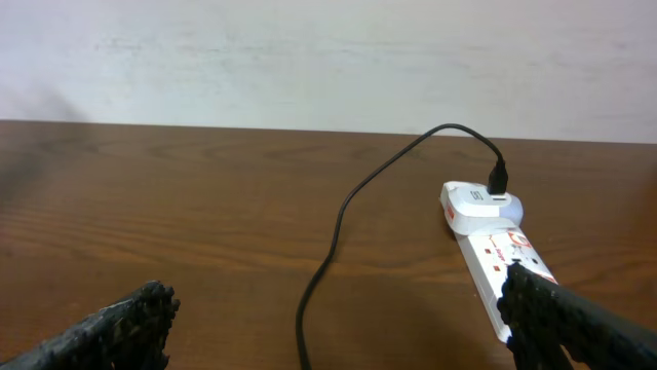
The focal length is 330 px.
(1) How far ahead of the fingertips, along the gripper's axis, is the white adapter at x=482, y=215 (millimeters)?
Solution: 209 millimeters.
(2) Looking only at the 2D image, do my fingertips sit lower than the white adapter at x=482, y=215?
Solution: Yes.
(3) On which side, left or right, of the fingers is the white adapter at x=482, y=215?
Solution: Right.
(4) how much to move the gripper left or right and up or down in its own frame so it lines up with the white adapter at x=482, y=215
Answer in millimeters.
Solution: Right by 151 millimeters and down by 90 millimeters.
